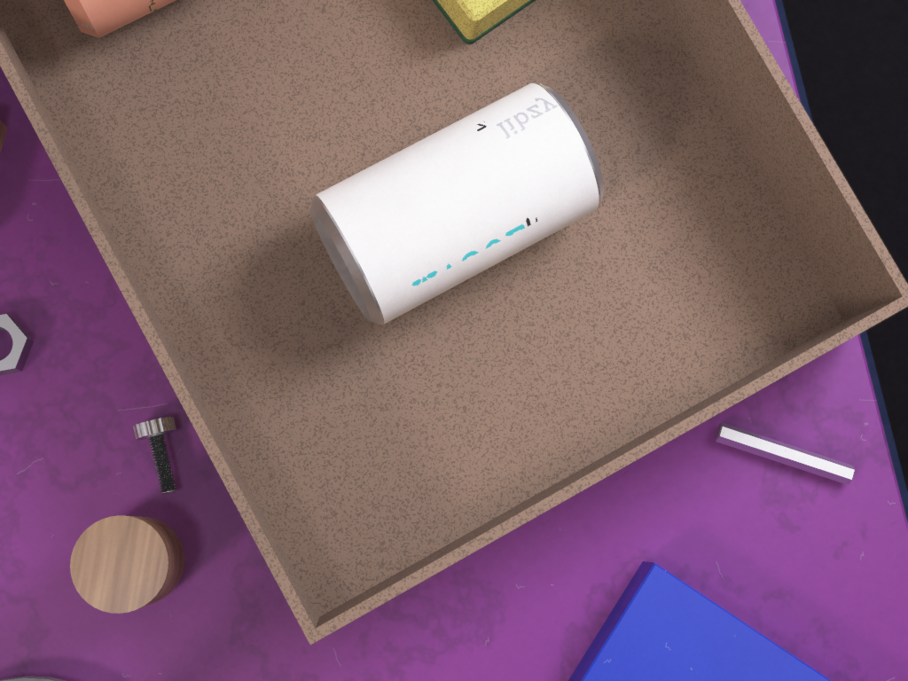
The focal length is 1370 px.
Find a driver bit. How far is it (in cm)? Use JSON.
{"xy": [784, 453], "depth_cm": 65.1}
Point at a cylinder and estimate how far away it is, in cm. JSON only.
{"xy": [126, 563], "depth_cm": 57.4}
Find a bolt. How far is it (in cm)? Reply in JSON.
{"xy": [159, 448], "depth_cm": 62.6}
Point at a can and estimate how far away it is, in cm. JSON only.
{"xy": [458, 201], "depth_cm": 59.4}
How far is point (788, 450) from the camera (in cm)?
65.2
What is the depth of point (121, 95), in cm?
65.6
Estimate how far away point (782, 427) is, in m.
0.662
